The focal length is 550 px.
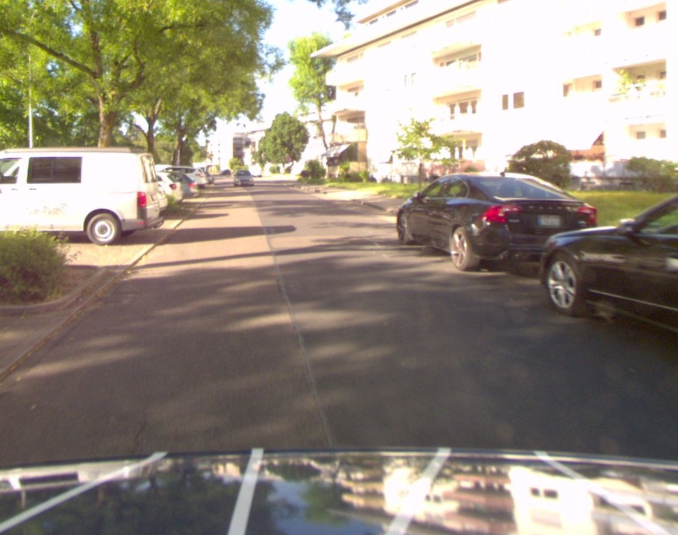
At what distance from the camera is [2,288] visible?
5.86m

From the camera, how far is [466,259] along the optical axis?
322 inches

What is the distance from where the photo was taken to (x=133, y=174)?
1066 cm

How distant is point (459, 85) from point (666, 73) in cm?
1066

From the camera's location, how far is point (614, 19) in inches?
1065

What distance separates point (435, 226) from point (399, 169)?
3416 centimetres

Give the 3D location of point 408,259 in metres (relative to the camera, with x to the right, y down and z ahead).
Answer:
(1.08, -0.18, 9.78)

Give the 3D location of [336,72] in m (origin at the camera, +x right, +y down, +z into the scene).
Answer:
(-0.50, -17.22, 47.36)

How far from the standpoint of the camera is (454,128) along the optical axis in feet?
114

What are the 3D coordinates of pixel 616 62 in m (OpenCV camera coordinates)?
(12.86, -9.83, 27.15)

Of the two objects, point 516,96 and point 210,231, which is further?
point 516,96

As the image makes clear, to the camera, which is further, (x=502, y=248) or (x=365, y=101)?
(x=365, y=101)

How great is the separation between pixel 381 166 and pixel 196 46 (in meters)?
31.0

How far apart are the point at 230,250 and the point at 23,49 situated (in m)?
10.1

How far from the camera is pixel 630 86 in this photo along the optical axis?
27.3 m

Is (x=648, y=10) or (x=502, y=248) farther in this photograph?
(x=648, y=10)

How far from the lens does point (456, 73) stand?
3392 centimetres

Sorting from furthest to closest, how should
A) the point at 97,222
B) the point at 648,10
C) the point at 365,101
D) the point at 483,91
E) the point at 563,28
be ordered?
the point at 365,101 → the point at 483,91 → the point at 563,28 → the point at 648,10 → the point at 97,222

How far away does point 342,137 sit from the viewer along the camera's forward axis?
4734cm

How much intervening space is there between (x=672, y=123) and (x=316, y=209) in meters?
16.8

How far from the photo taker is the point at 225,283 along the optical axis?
803 centimetres

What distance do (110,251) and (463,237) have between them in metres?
6.87

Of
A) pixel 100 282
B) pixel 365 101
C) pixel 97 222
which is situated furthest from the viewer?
pixel 365 101
